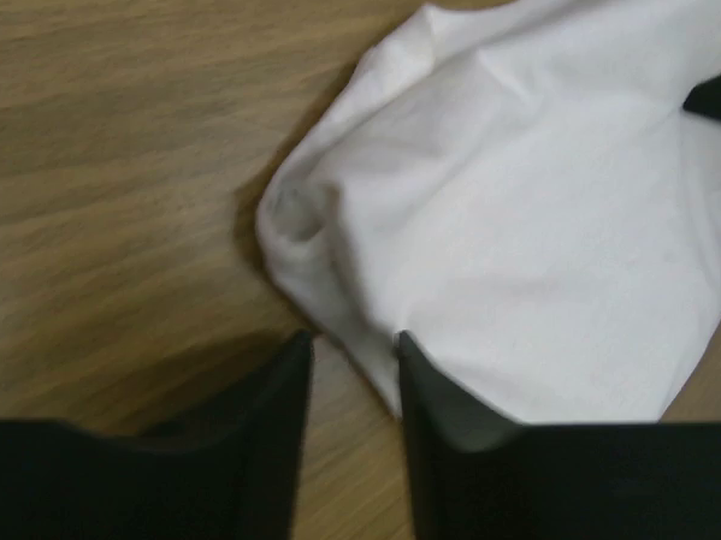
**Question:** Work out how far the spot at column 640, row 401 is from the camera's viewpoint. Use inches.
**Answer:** roughly 9.5 in

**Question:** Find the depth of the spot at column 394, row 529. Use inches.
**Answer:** roughly 7.3 in

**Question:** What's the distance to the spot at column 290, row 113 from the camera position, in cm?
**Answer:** roughly 15.1 cm

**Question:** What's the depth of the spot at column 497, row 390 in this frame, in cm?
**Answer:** roughly 18.2 cm

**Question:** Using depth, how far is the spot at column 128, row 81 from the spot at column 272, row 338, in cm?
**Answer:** roughly 8.4 cm

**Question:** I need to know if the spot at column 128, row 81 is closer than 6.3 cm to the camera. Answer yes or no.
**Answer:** no

